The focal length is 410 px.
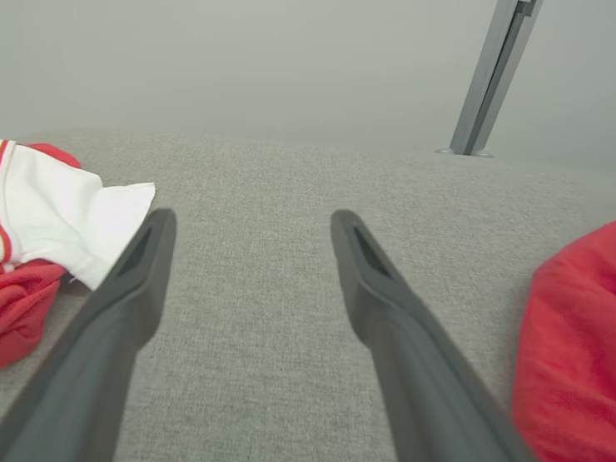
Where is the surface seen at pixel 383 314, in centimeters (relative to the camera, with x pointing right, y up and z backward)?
(1.4, -1.5, -7.8)

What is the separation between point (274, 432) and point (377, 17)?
1.980 ft

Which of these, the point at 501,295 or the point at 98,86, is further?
the point at 98,86

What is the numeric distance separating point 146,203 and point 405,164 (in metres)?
0.238

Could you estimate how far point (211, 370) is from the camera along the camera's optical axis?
0.202 m

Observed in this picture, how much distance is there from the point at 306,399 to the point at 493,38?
641 millimetres

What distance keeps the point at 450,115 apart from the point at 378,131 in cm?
12.1

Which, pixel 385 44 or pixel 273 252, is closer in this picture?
pixel 273 252

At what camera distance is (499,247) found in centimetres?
29.9

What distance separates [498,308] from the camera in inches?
9.93

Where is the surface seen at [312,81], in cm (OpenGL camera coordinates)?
(0.8, 24.8, -67.2)

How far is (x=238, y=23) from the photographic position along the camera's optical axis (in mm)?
615

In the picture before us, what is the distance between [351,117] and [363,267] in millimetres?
661

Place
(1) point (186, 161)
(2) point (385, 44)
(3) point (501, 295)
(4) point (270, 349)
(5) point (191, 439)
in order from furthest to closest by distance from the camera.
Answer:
(2) point (385, 44)
(1) point (186, 161)
(3) point (501, 295)
(4) point (270, 349)
(5) point (191, 439)

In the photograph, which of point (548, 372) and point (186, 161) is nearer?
point (548, 372)

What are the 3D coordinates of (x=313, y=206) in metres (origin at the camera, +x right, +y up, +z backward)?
(0.004, 0.019, -0.319)

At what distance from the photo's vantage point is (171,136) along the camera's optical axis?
40.2 centimetres

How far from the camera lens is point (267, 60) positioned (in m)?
0.652

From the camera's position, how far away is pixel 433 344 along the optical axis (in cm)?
7.3

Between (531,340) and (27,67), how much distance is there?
2.734 feet

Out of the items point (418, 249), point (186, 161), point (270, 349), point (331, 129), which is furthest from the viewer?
point (331, 129)

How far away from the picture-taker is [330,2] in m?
0.596

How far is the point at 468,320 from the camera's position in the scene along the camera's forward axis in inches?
9.55
